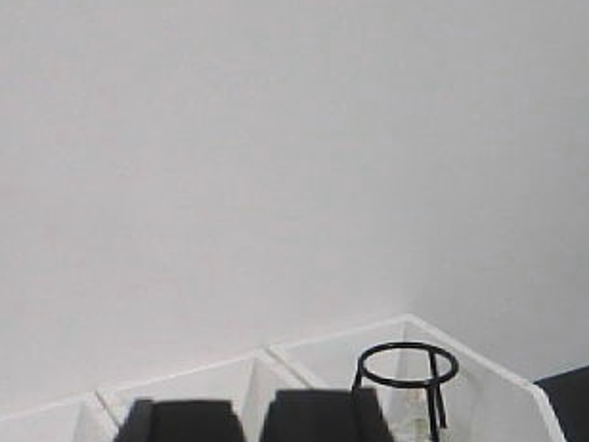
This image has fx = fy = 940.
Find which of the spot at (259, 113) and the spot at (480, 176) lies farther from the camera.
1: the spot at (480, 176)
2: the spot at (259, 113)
1
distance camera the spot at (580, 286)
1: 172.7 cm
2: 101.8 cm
2
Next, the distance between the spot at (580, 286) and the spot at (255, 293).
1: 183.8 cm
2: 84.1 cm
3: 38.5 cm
3
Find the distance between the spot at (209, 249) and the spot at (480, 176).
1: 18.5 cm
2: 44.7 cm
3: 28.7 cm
3
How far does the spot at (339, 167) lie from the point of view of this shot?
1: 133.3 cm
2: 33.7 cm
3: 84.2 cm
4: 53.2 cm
3
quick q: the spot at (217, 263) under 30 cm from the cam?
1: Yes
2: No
2
